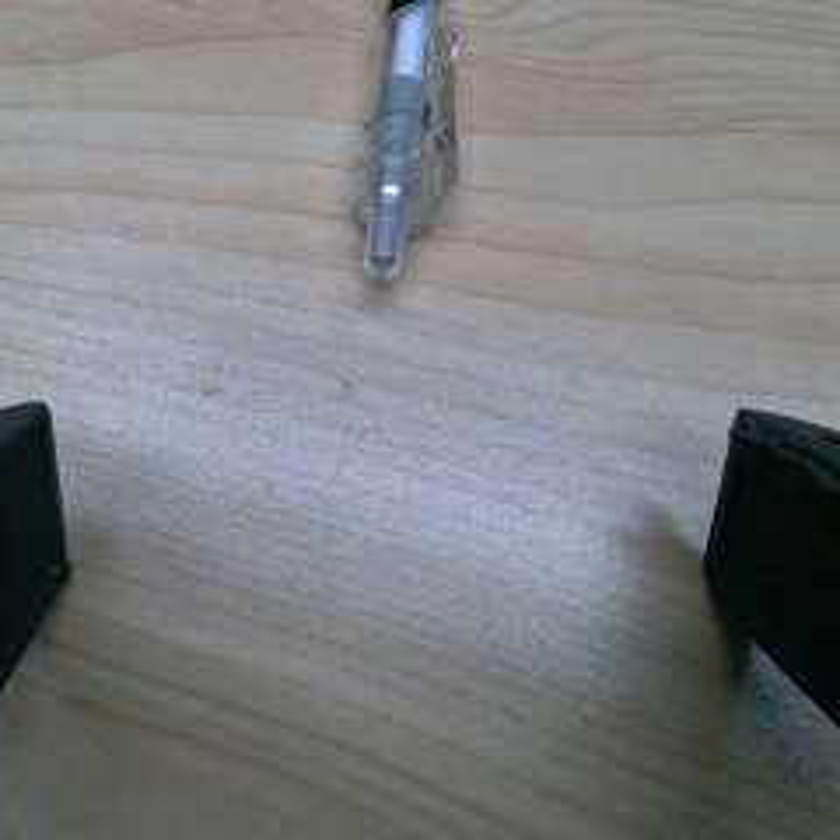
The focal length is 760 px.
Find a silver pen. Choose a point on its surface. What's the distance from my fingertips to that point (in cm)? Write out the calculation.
Where the fingertips would meet: pixel (380, 463), depth ≈ 11.2 cm
Silver pen: pixel (411, 127), depth ≈ 12.1 cm
Forward = object depth − fingertip depth = 12.1 − 11.2 = 0.9 cm
Right of the fingertips ≈ 0.6 cm
Down from the fingertips ≈ -5.3 cm
Distance = √(forward² + right² + down²) = √(0.9² + 0.6² + (-5.3)²) = 5.4 cm
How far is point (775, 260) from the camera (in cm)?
12.2
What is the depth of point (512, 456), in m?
0.106
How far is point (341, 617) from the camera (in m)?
0.096
